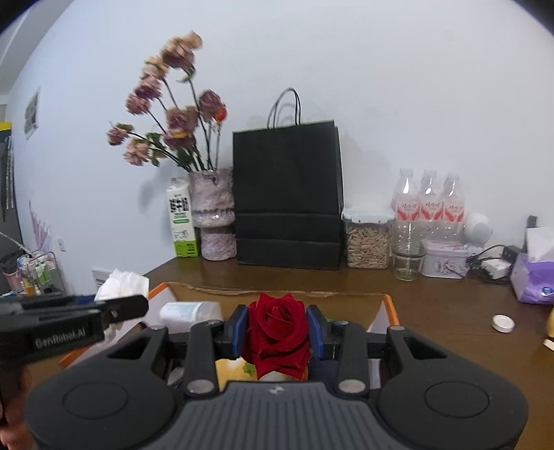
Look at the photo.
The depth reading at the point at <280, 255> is 610 millimeters.
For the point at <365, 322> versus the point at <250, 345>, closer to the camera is the point at <250, 345>.
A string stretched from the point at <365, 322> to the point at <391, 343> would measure 263 millimeters.
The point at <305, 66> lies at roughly 549 millimeters from the camera.
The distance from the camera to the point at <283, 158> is 548 millimeters.
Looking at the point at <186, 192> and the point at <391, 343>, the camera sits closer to the point at <391, 343>.
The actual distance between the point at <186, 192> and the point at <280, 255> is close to 320 millimeters.
